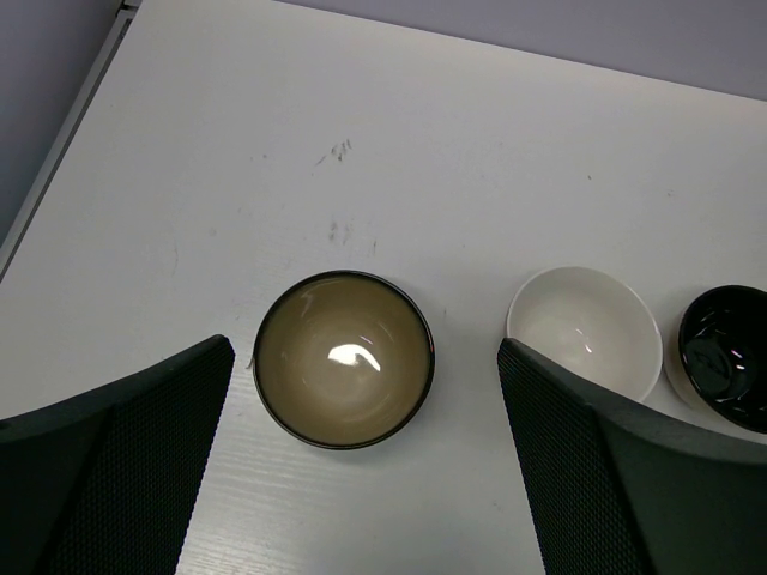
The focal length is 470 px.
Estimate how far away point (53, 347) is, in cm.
37.4
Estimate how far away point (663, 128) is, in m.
0.484
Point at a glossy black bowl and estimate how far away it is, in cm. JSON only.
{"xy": [723, 330], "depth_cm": 39.2}
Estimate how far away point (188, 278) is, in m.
0.400
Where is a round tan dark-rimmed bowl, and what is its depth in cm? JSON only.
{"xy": [344, 344], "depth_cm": 37.1}
